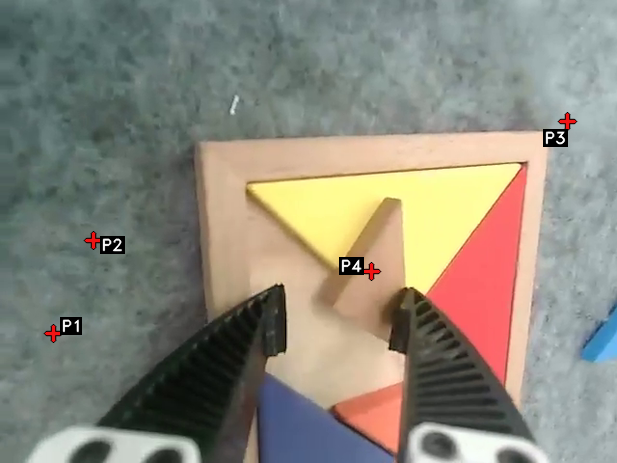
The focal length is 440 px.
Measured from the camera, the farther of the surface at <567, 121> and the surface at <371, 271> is the surface at <567, 121>.
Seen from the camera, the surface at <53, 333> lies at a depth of 4.2 inches.
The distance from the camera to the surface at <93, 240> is 4.2 inches.
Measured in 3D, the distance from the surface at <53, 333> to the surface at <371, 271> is 3.4 inches.
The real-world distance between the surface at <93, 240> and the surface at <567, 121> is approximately 7.1 inches.
